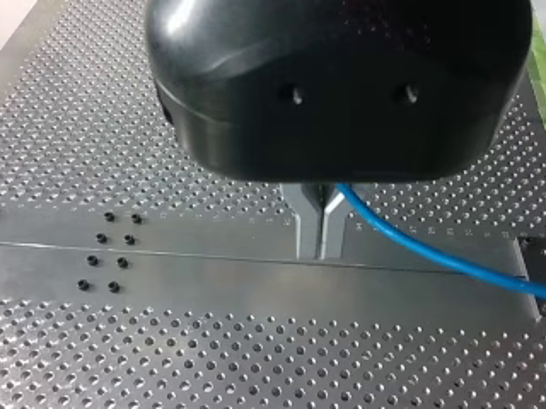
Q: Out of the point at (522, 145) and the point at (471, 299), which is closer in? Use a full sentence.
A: Depth-wise, of the point at (522, 145) and the point at (471, 299), the nearer is the point at (471, 299).
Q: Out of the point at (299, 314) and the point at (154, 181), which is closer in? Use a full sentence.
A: Depth-wise, of the point at (299, 314) and the point at (154, 181), the nearer is the point at (299, 314).
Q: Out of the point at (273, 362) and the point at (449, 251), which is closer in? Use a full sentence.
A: Depth-wise, of the point at (273, 362) and the point at (449, 251), the nearer is the point at (273, 362).
